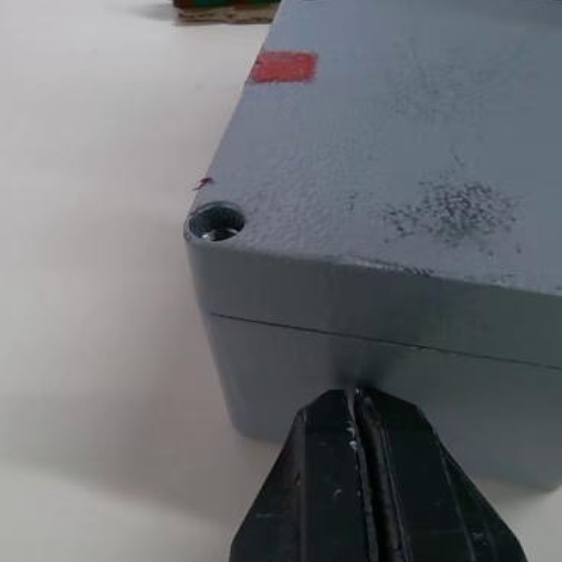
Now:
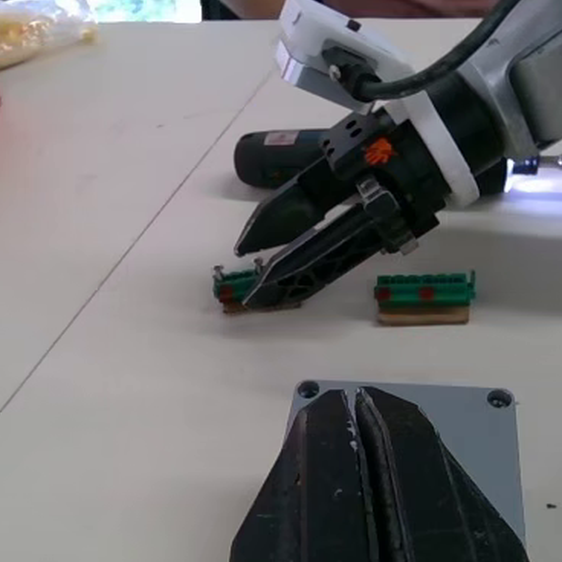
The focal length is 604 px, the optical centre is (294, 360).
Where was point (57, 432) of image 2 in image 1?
out of view
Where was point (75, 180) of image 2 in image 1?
out of view
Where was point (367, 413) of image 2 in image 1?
on the gripper
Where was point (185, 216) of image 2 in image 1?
out of view
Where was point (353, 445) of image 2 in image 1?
on the gripper
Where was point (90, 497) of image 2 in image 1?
out of view
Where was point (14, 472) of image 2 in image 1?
out of view
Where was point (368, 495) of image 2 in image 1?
on the gripper
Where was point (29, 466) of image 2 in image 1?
out of view
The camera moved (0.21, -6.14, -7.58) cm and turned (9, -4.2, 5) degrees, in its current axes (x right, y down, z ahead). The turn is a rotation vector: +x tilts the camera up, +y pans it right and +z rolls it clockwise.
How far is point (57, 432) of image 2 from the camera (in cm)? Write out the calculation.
In image 1: out of view, so can't triangulate
Estimated depth: about 28.4 cm
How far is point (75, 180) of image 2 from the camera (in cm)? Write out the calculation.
In image 1: out of view, so can't triangulate
Estimated depth: about 44.5 cm
